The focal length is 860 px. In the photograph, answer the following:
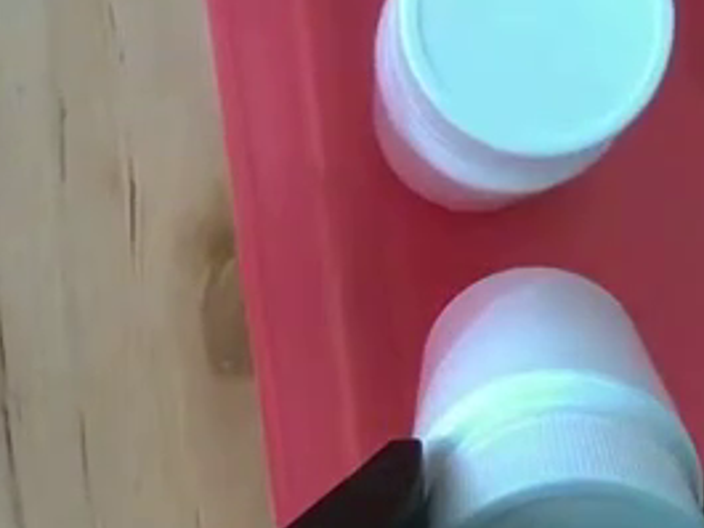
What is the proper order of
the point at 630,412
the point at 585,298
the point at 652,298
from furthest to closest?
the point at 652,298 → the point at 585,298 → the point at 630,412

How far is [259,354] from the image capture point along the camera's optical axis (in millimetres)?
183

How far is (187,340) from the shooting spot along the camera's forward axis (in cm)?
18.4

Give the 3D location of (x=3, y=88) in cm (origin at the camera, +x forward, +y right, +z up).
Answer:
(18.6, -6.7, 3.4)

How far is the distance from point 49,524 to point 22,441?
0.018 meters

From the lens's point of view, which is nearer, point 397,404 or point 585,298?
point 585,298

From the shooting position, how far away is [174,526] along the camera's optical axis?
0.183m

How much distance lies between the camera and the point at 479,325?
13.5 cm

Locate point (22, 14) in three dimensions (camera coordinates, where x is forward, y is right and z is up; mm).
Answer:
(186, -63, 48)

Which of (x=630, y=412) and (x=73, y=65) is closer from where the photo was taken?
(x=630, y=412)

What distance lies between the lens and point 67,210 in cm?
18.5

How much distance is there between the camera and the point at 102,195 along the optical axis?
0.185m

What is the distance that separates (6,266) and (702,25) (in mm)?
153

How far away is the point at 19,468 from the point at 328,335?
67 millimetres

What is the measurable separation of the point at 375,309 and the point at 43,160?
7.2cm

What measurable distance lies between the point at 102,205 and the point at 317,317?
0.157 ft

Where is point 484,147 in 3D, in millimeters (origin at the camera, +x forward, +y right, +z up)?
(112, 17, 15)

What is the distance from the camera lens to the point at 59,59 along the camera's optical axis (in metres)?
0.185

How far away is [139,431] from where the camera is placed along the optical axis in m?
0.184

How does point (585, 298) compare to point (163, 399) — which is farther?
point (163, 399)

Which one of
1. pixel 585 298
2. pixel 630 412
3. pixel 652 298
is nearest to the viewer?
pixel 630 412

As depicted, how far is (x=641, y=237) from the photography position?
0.598 ft

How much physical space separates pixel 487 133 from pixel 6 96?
11.3 centimetres
